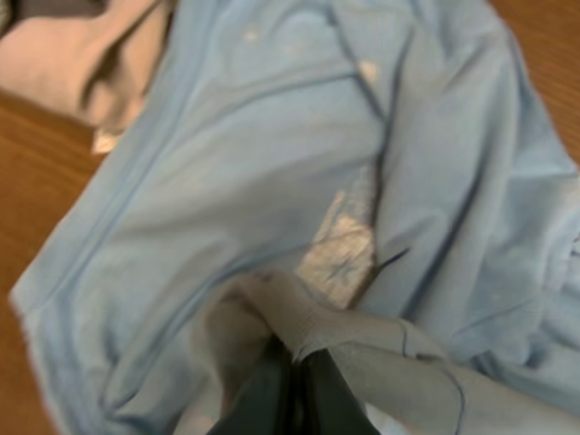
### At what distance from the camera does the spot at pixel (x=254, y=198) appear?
8.7 inches.

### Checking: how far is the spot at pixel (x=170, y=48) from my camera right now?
8.4 inches.

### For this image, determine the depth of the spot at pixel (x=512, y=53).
8.2 inches.

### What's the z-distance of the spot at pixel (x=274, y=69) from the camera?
8.8 inches.

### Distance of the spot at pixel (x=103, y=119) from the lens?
8.1 inches.

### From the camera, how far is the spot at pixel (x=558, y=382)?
7.5 inches.

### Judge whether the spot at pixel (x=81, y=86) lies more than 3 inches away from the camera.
Yes.

